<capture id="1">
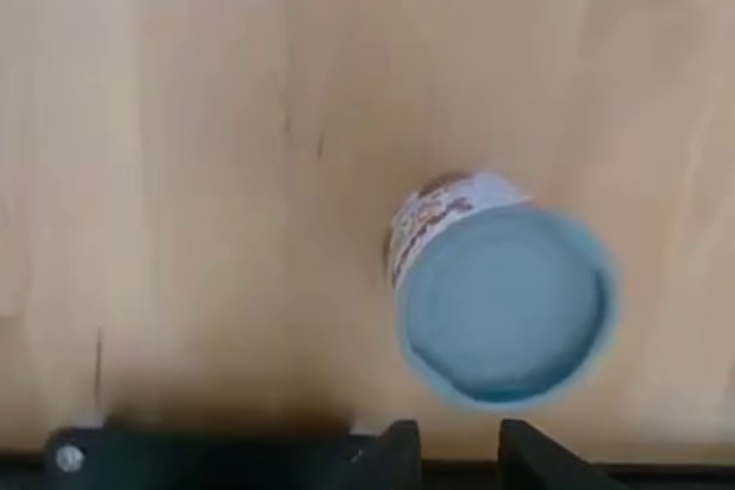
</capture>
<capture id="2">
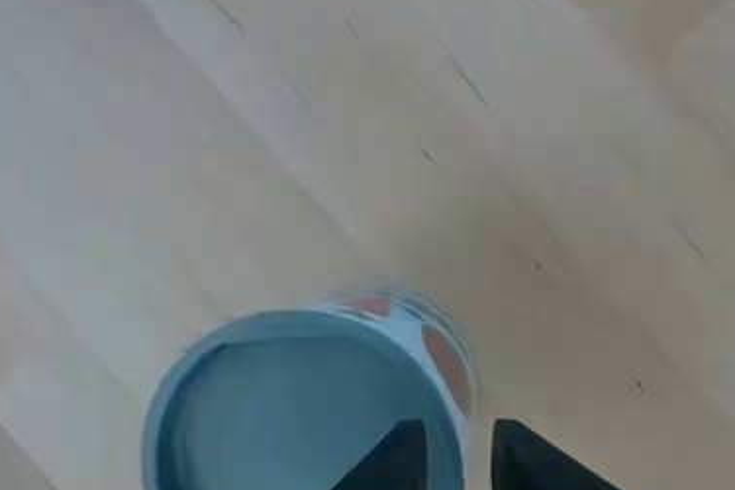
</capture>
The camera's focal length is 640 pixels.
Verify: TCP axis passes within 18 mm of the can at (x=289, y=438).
no
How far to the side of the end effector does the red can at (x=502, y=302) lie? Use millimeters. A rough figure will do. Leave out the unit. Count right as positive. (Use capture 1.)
20
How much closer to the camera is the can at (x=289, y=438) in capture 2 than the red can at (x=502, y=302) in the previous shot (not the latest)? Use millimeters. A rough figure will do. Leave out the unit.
57
